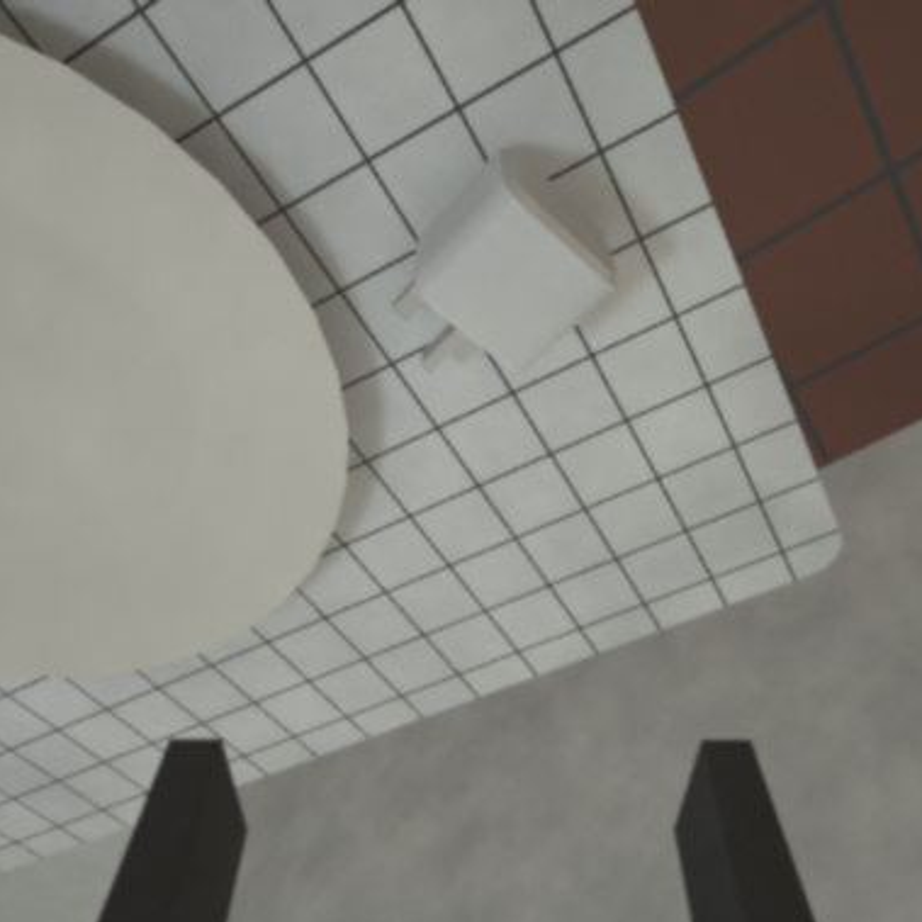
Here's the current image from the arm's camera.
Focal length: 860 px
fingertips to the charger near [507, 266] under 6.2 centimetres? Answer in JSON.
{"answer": false}
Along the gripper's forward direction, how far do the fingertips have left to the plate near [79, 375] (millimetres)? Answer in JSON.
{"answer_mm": 175}
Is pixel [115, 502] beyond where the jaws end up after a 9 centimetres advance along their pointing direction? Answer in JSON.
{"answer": true}
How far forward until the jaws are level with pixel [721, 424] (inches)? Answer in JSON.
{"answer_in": 7.2}
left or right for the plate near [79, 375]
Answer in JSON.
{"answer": "left"}
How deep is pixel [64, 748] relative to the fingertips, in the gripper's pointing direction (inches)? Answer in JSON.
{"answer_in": 6.8}
